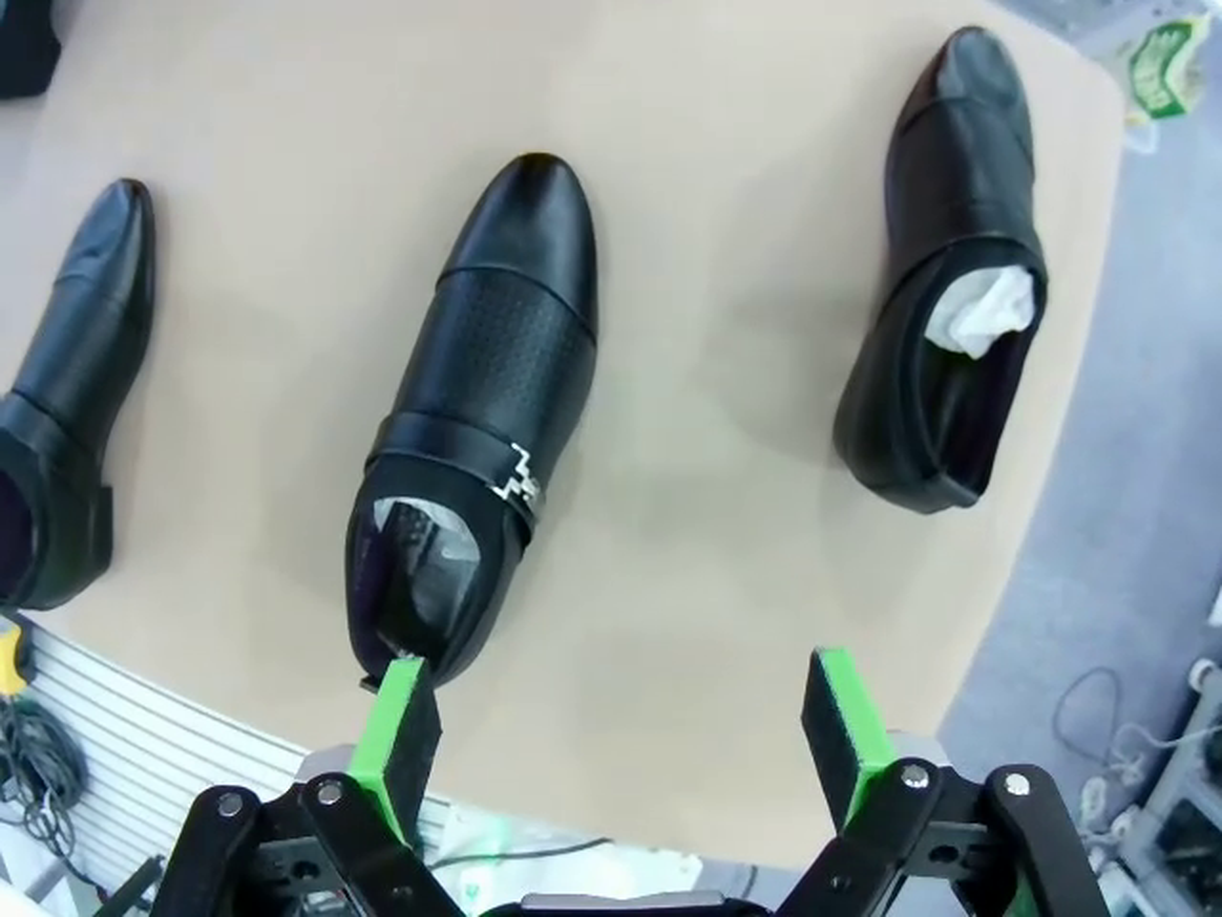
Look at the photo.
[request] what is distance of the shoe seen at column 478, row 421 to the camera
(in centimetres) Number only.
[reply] 29.7
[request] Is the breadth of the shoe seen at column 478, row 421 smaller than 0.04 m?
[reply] No.
